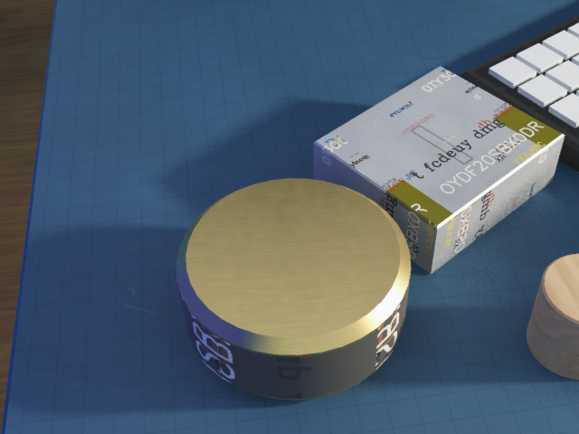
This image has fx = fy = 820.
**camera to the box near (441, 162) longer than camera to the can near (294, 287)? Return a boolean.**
True

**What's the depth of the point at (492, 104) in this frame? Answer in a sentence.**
Looking through the camera, the point at (492, 104) is about 36.3 centimetres away.

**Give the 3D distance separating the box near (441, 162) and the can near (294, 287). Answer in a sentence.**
The straight-line distance between the box near (441, 162) and the can near (294, 287) is 9.4 centimetres.

